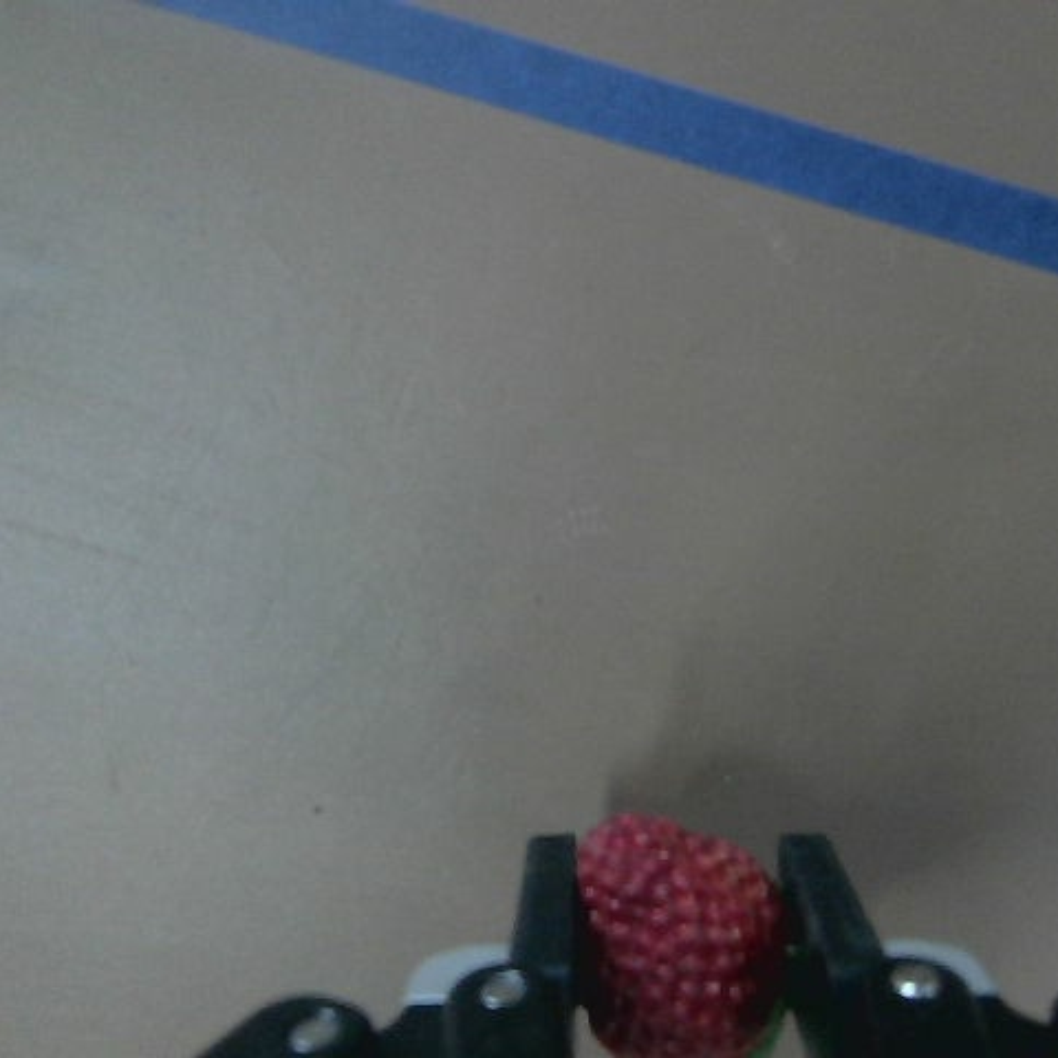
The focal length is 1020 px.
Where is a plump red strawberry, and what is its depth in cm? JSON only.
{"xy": [682, 909], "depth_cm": 13.5}
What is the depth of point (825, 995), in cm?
12.2
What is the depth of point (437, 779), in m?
0.184
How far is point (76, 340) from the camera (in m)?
0.174
